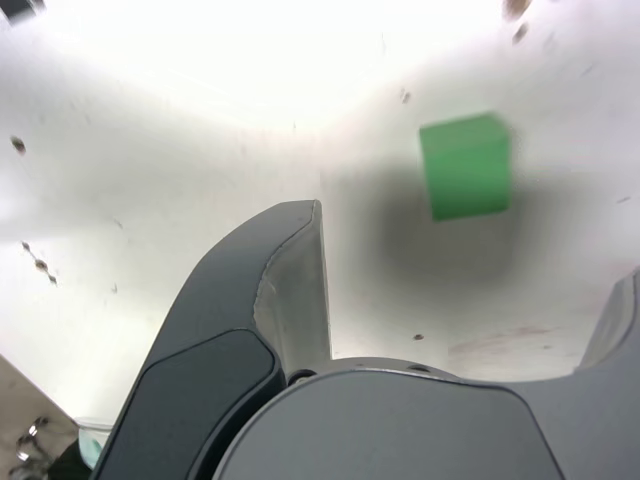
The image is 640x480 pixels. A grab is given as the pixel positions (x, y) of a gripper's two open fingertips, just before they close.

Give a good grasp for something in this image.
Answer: [[405, 180], [527, 160]]

